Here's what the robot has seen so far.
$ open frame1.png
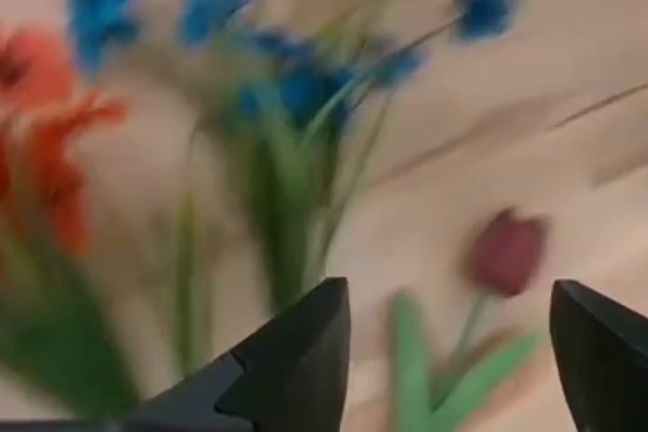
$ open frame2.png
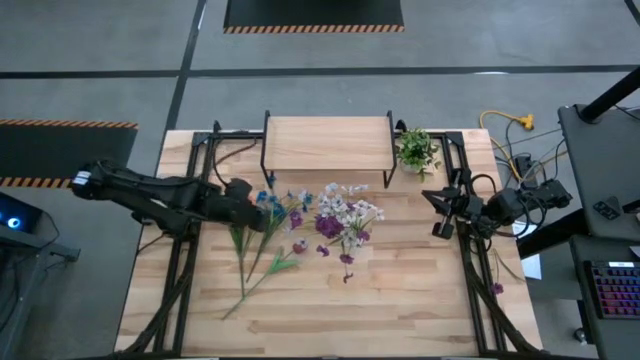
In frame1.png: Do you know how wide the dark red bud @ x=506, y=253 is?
4.5 cm
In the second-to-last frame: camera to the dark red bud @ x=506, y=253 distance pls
35.6 cm
